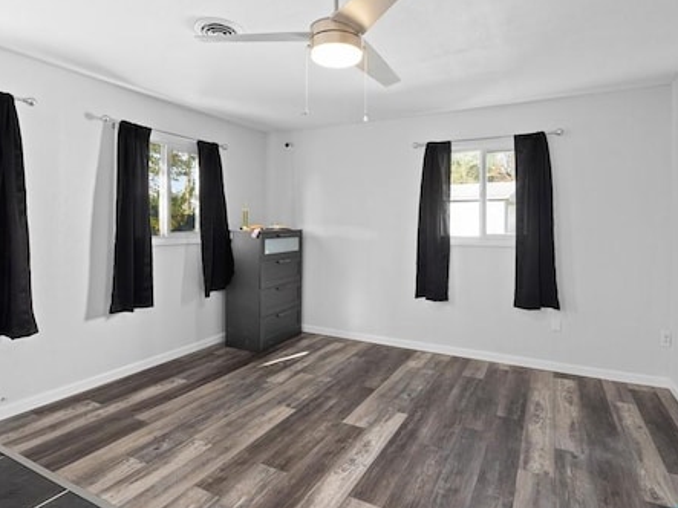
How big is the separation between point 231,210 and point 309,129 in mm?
1289

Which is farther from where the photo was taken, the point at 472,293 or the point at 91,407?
the point at 472,293

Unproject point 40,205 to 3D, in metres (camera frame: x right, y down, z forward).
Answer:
(-2.04, -0.34, 2.92)

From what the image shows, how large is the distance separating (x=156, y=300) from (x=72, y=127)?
155 centimetres

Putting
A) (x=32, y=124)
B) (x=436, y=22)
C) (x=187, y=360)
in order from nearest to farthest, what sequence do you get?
(x=436, y=22) < (x=32, y=124) < (x=187, y=360)

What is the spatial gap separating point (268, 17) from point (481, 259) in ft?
9.08

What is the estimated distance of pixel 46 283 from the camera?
2983 mm

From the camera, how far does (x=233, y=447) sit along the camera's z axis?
7.99 ft

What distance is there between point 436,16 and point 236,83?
5.63 feet

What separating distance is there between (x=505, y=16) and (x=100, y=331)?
353 cm

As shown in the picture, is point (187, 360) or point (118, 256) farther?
point (187, 360)

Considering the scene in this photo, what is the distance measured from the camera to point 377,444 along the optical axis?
2.46 metres

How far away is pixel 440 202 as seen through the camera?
3994 mm

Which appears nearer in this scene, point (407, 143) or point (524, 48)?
point (524, 48)

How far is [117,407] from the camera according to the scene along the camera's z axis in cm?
295

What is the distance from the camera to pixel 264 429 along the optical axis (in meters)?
2.65

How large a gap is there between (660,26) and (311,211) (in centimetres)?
344

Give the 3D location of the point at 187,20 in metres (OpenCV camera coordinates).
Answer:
(-0.81, -1.26, 2.23)

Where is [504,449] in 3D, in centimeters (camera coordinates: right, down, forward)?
(95, 111, 239)

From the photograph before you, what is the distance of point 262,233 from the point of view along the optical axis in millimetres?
4178

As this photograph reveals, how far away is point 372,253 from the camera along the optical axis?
4478mm

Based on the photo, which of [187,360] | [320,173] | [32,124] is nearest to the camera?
[32,124]

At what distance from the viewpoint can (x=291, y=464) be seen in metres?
2.27
